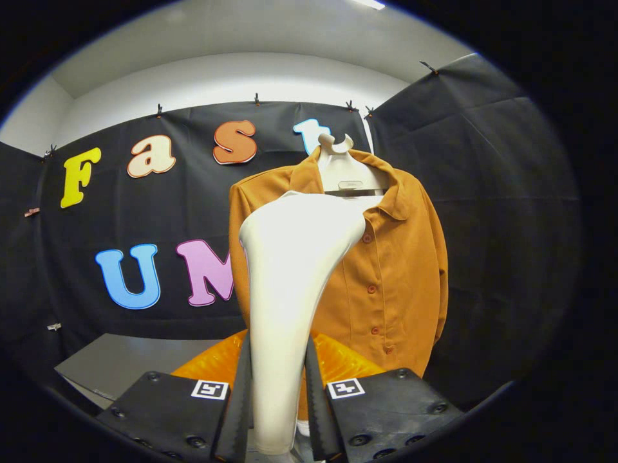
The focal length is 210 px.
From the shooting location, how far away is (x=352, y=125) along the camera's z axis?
3.618ft

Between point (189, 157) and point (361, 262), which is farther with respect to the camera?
point (189, 157)

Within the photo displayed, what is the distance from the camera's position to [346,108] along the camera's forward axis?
1106mm

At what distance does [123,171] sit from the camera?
62.0cm

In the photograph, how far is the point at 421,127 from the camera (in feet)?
2.525

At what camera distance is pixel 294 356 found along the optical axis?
0.326 feet

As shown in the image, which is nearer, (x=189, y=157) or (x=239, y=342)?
(x=239, y=342)

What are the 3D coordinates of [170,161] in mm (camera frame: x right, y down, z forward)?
(-586, -362, 724)

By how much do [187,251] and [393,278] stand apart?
72.9cm

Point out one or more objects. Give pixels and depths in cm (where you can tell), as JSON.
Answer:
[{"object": "white garment steamer", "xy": [291, 283], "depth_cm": 11.8}, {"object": "white hanger", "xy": [342, 170]}, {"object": "orange button-up shirt", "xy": [391, 271], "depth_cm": 35.2}]

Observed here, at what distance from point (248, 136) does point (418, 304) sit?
38.11 inches

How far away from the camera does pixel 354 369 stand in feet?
0.269

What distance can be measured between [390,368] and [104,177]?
126.8 cm

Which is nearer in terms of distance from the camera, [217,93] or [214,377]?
[214,377]

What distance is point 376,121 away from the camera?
1.089 m

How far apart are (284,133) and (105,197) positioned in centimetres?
90.9

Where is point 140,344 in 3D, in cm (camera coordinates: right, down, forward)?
(-41.8, 33.4, 33.0)

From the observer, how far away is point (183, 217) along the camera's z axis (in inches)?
29.12
